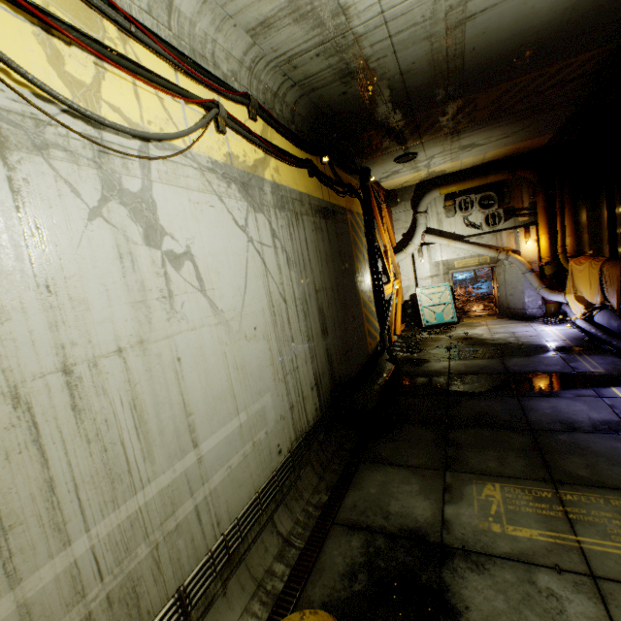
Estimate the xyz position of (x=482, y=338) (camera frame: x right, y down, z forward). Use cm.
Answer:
(681, 109, 1228)

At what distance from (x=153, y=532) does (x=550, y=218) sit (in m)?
16.5

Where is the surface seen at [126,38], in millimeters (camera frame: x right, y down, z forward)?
(-1845, -2731, 3115)

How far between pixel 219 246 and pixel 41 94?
204 centimetres

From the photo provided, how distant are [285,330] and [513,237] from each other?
13.5 meters

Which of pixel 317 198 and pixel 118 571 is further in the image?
pixel 317 198

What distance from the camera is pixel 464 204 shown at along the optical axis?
566 inches

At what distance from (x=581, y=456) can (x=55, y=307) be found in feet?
23.9

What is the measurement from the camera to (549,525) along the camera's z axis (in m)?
3.97

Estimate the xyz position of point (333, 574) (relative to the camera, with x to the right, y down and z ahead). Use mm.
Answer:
(281, 3258, 3826)

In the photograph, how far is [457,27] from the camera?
5.03m

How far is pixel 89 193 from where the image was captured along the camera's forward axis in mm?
2633

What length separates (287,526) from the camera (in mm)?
4512

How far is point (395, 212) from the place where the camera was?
16.2 meters

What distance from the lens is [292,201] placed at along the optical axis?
6.03 meters

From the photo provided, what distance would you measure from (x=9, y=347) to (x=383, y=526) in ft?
15.6

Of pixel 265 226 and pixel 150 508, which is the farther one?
pixel 265 226

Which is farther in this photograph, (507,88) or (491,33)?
(507,88)

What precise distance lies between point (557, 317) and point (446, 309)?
14.1 ft

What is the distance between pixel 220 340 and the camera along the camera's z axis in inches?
152

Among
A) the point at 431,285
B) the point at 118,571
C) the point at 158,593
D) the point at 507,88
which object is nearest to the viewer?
the point at 118,571

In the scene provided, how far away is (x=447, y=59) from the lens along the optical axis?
583 cm

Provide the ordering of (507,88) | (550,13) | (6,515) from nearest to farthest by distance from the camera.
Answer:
(6,515) < (550,13) < (507,88)
